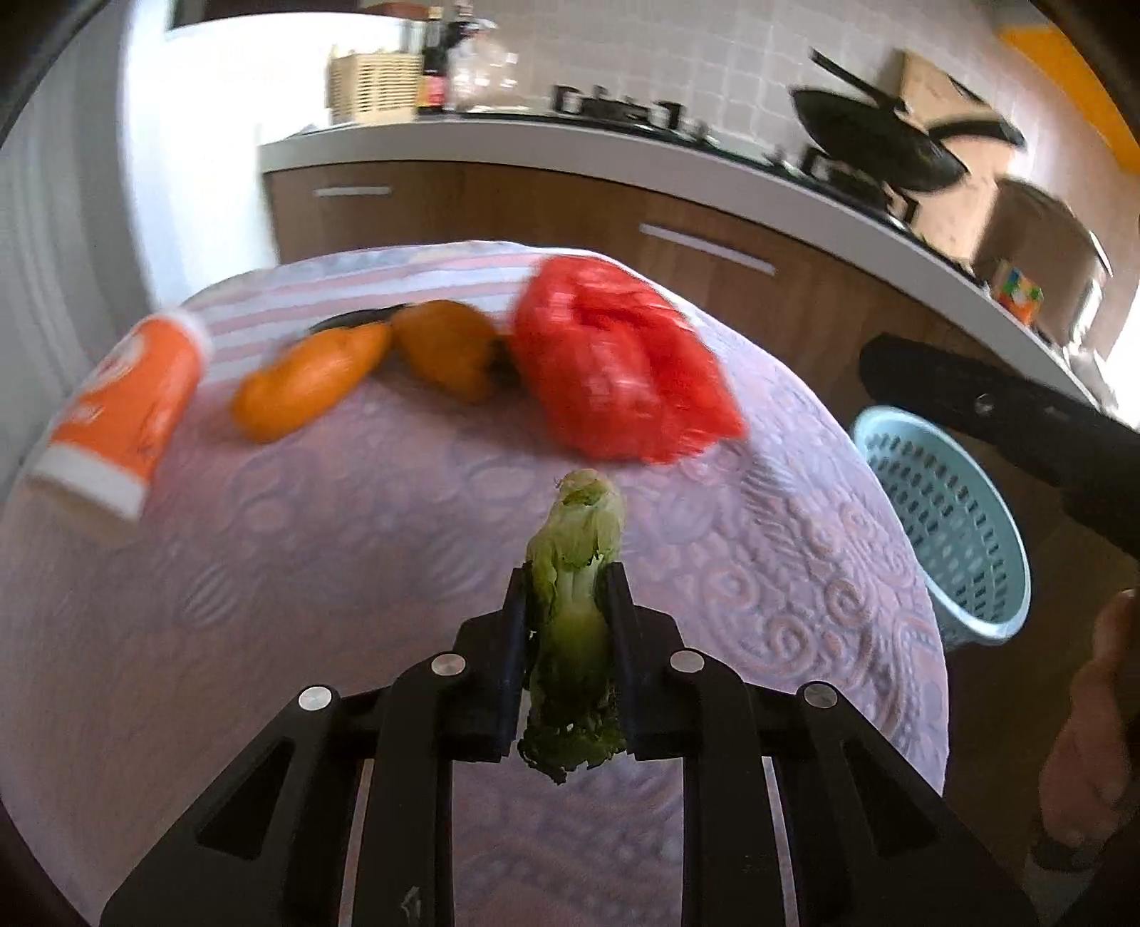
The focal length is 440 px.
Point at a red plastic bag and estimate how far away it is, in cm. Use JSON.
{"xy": [615, 365], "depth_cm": 16.5}
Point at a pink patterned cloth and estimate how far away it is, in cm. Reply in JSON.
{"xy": [334, 555], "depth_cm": 14.2}
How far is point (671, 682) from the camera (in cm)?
7.3
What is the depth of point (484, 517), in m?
0.17
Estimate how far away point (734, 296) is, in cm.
43.0
